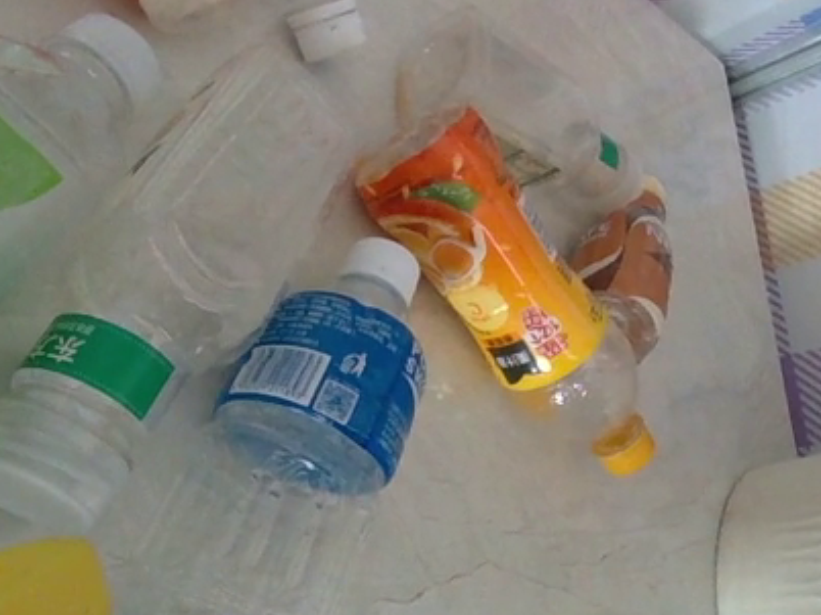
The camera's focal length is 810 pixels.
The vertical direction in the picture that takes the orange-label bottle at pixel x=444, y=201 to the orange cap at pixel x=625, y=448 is down.
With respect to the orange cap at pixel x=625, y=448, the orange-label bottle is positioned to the left in the frame.
